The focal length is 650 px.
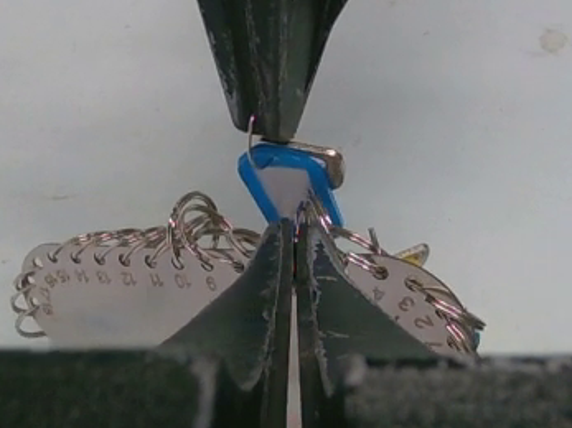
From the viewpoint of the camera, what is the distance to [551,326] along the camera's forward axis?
218 millimetres

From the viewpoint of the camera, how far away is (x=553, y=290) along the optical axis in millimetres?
222

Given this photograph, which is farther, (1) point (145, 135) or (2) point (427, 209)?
(1) point (145, 135)

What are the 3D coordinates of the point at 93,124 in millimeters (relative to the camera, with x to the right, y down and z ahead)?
(-90, -42, 299)

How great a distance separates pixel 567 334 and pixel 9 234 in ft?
0.745

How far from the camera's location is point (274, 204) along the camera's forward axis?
0.517 ft

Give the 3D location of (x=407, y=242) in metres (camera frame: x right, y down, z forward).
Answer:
(0.046, 0.010, 0.241)

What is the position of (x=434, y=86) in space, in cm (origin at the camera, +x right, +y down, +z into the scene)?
(6.2, -5.4, 26.6)

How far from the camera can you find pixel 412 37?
0.914ft

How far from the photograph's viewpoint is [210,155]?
27.7cm

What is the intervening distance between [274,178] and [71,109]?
0.188 metres

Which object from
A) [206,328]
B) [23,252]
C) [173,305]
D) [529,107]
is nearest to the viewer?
[206,328]

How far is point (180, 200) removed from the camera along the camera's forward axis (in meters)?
0.267

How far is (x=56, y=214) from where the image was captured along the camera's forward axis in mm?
283

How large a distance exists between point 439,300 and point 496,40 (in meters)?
0.157

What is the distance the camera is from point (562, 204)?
233 mm

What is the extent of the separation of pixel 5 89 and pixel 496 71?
23.6 centimetres

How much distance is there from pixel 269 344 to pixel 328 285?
0.025 meters

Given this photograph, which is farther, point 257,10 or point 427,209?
point 427,209

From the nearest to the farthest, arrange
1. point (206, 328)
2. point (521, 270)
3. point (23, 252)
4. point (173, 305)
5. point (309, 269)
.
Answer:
1. point (206, 328)
2. point (309, 269)
3. point (173, 305)
4. point (521, 270)
5. point (23, 252)

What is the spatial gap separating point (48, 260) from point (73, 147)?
0.329ft

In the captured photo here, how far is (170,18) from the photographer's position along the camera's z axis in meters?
0.316

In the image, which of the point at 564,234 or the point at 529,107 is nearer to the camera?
the point at 564,234
